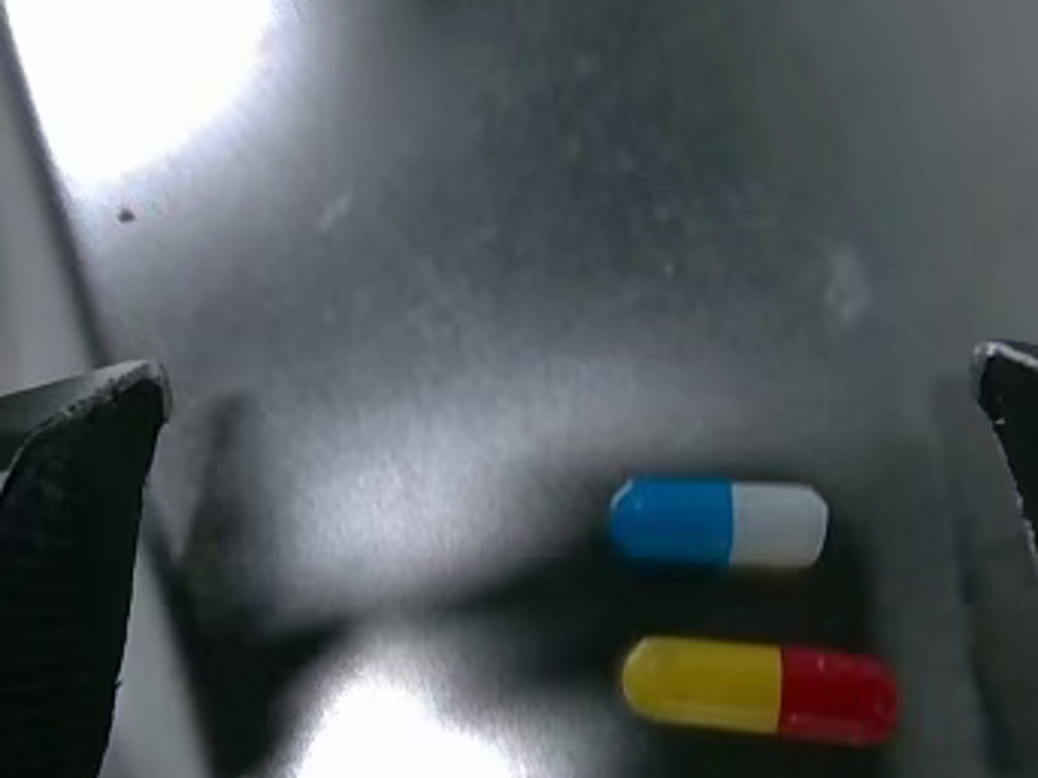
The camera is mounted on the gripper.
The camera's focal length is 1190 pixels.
1. Compute the real length of the capsule at <818, 694>. Roughly is fine. Write numbers in words.
Twenty-five millimetres.
2. Quick one: depth of the capsule at <818, 694>? Roughly is fine. Write numbers in words.
One hundred six millimetres.
